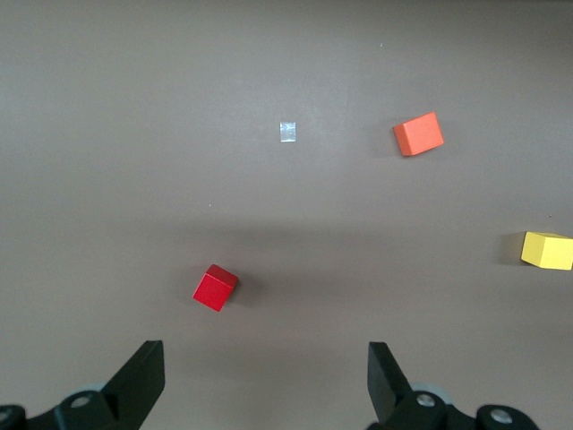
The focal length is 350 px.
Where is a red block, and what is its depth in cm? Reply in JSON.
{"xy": [216, 287], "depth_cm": 53.7}
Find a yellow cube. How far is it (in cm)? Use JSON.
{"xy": [546, 250], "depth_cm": 53.1}
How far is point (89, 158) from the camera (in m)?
0.544
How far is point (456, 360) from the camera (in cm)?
60.3
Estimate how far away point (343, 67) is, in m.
0.522
